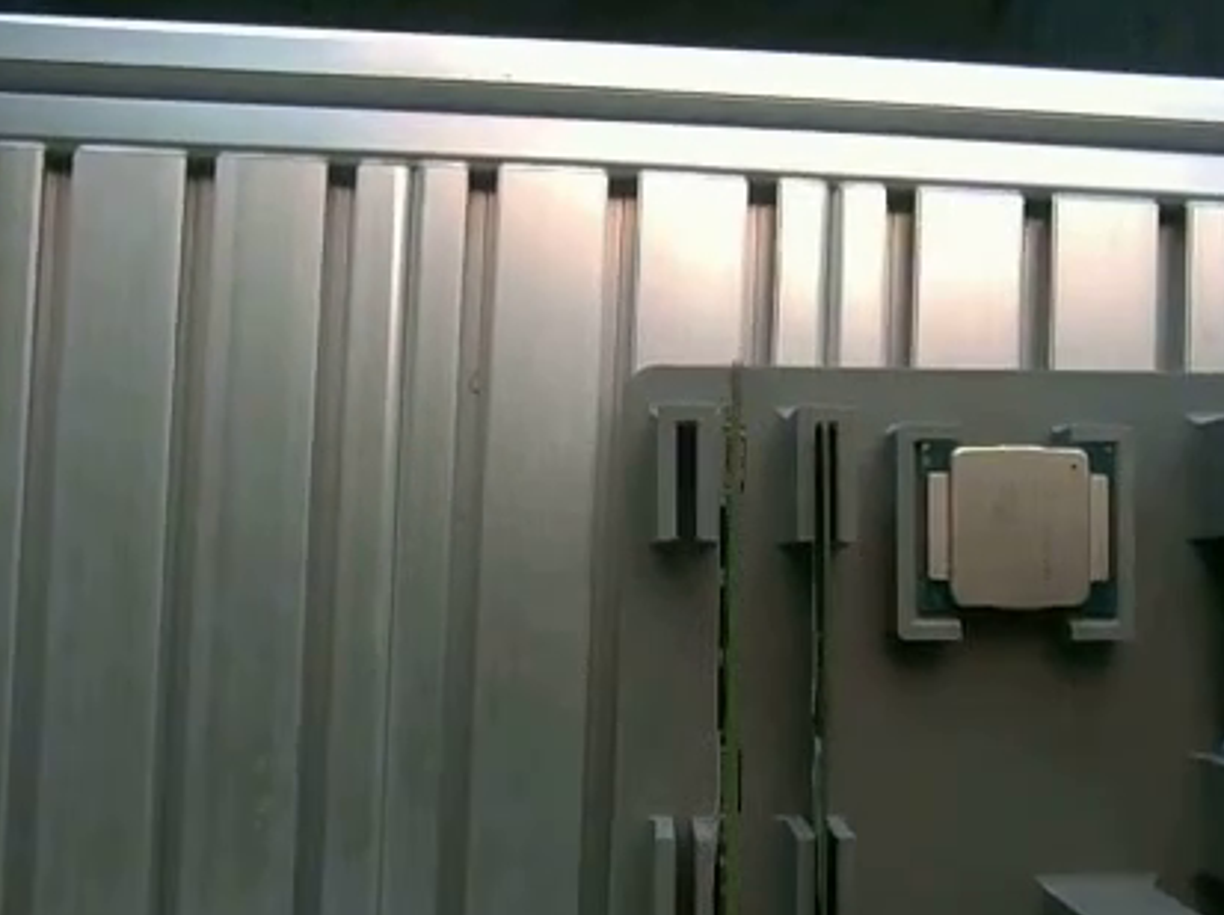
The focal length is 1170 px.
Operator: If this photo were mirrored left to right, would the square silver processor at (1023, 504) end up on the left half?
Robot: Yes
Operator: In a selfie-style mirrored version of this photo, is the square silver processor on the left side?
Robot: Yes
